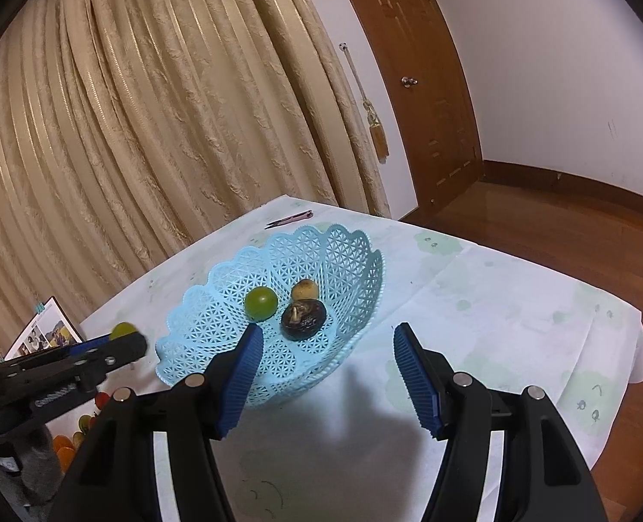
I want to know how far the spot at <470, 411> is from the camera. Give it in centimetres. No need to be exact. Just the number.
6
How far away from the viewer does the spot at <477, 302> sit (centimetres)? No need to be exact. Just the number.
19
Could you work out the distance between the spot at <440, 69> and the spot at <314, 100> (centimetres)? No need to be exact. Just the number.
131
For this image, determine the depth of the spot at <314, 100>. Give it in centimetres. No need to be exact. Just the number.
92
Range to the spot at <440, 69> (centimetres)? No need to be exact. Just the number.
144
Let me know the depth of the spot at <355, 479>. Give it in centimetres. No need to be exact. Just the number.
11
